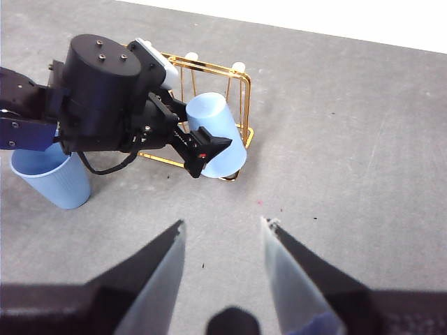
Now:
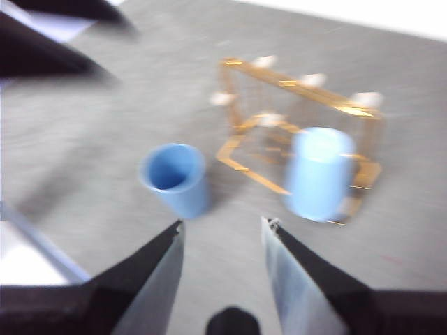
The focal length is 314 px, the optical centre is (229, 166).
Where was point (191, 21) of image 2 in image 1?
[53, 22]
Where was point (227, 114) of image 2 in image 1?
hidden
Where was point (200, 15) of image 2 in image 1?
[62, 15]
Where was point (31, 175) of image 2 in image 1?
out of view
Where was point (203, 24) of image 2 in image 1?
[67, 24]
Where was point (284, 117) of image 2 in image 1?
hidden
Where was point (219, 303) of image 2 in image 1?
hidden
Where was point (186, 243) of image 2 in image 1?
[74, 232]
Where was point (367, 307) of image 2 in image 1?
on the gripper
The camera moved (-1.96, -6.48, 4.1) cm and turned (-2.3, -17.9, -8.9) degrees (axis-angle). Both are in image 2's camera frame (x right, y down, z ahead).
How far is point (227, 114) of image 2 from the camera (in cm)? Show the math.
In image 1: hidden, so can't triangulate
Depth by eye ≈ 62.2 cm
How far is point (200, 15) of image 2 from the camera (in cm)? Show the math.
In image 1: (62, 15)
Lens distortion: small
Without the rotation = (62, 15) rotated by (2.3, 17.9, 8.9) degrees = (194, -1)
Parallax in y = -1 - 15 = -16 px
Pixels from centre = -1 - 166 = -167 px
Depth = (focal length × move down - pixels from centre × move ahead) / parallax = (314 × (-6.48) - (-167) × 4.1) / (-16) = (-2034.72 - (-684.7)) / (-16) = -1350.02 / (-16) = 84.4 cm
